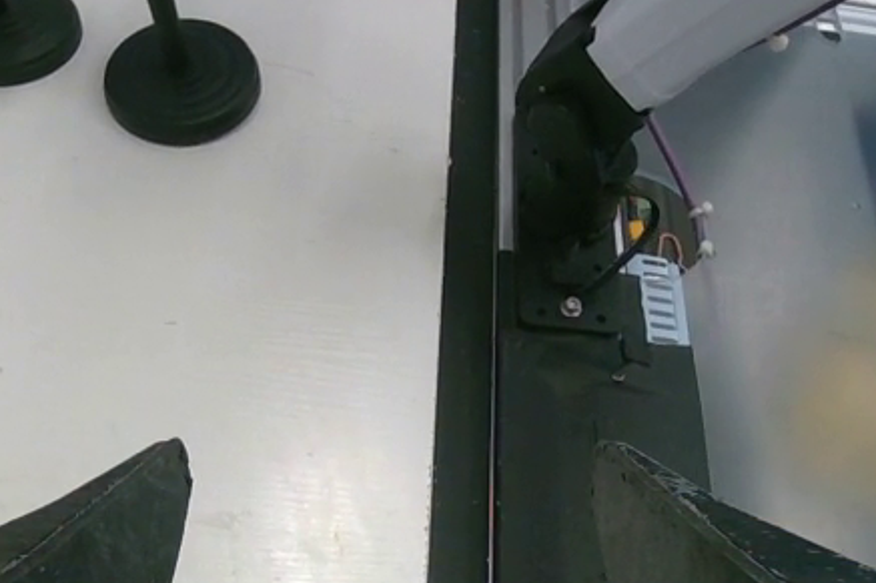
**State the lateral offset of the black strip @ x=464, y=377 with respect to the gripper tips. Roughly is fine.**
right by 0.04 m

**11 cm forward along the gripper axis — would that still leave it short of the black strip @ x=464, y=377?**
yes

